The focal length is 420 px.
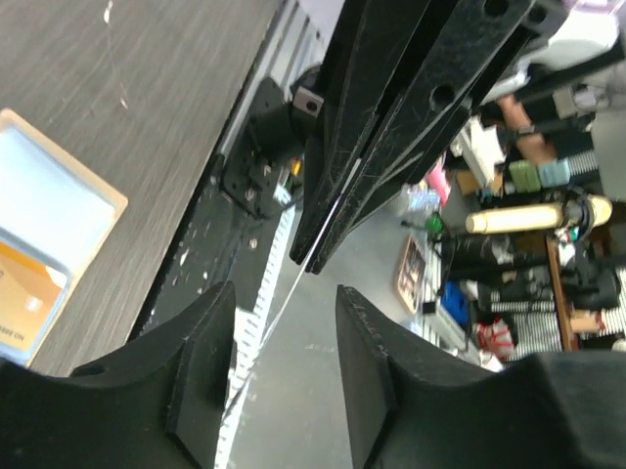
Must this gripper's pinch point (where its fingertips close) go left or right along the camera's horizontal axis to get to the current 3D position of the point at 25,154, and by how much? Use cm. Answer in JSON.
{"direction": "left", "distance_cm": 18.2}

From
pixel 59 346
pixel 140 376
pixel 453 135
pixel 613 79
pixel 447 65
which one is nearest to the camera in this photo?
pixel 140 376

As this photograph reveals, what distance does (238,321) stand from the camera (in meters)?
0.41

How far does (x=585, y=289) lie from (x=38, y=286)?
326.0cm

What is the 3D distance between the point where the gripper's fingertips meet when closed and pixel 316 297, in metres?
0.39

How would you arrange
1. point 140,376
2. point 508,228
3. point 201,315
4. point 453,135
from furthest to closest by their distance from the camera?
point 508,228
point 453,135
point 201,315
point 140,376

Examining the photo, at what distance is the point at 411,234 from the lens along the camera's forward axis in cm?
82.6

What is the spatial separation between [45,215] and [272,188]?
0.852 feet

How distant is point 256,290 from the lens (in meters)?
0.45

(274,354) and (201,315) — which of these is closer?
(201,315)

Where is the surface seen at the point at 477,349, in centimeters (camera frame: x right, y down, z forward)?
(35.7, 25.0, 93.3)

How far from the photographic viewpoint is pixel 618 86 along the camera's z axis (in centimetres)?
83.8

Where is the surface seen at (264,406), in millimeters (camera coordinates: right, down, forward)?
(-49, 172, 417)

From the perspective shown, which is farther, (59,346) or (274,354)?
(274,354)

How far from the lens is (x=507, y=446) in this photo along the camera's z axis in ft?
0.12

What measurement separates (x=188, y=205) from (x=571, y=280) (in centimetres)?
310.0

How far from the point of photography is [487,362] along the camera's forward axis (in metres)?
0.93

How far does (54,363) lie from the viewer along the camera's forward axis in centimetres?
27.2

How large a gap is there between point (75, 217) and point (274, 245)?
231mm

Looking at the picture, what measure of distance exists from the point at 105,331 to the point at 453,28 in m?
0.29

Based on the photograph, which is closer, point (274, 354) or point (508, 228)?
point (274, 354)

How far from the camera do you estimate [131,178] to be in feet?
1.16

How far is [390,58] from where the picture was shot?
0.15m

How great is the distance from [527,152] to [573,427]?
1556 mm

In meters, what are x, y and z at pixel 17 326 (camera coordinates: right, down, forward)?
(-0.183, 0.057, 0.250)

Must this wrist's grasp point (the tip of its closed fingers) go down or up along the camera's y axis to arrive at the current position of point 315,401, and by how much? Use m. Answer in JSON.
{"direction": "down", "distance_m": 0.173}

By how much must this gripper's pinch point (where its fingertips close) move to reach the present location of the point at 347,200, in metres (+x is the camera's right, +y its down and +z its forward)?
(0.024, -0.031, 0.009)
